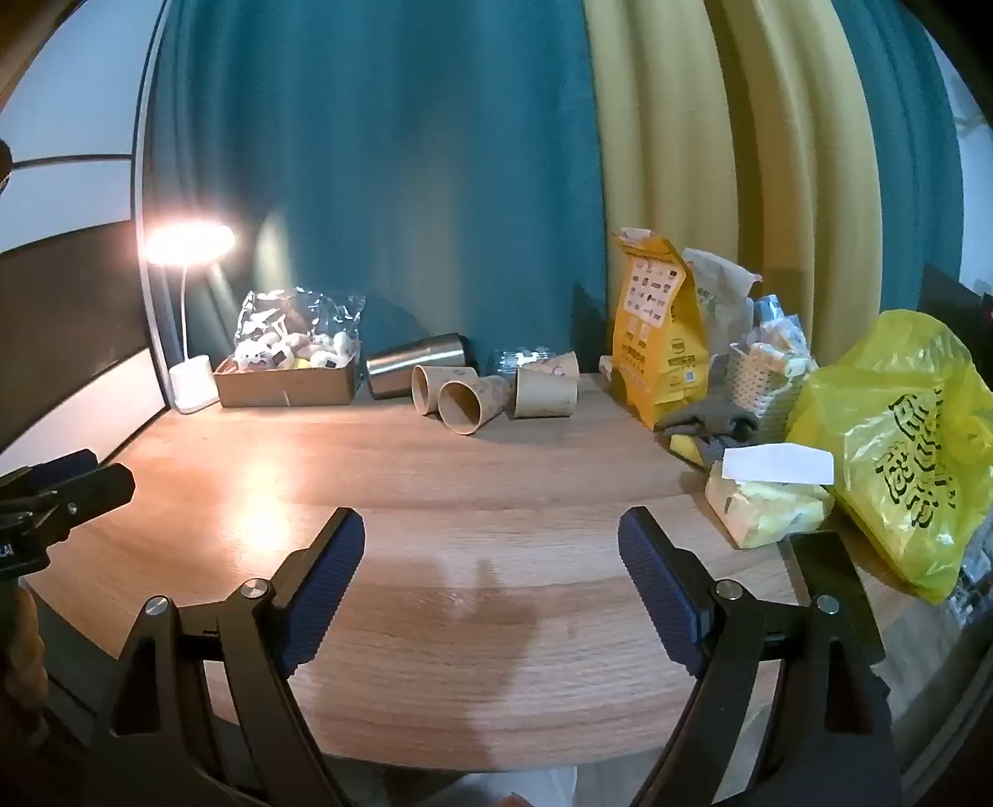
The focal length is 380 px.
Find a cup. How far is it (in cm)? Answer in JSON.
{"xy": [470, 401], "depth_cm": 51.9}
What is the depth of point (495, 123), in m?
0.485
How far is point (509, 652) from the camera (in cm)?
22.6
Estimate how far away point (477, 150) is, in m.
0.507
